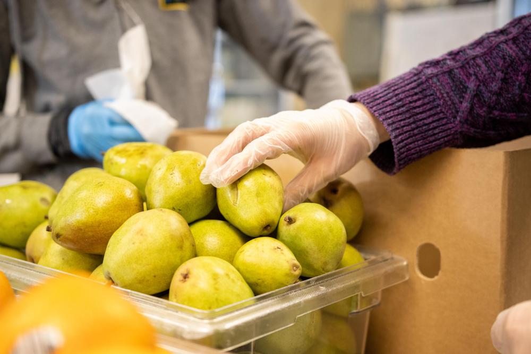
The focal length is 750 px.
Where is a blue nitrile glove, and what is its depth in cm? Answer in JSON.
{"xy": [97, 130], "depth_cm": 103.5}
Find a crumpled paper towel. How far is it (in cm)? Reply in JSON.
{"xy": [133, 88], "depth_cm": 110.1}
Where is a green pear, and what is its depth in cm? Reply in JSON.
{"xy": [148, 251], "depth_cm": 63.1}
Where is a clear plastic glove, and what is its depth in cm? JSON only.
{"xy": [300, 141], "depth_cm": 74.9}
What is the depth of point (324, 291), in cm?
64.7
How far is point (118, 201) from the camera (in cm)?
68.2
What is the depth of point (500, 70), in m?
0.753
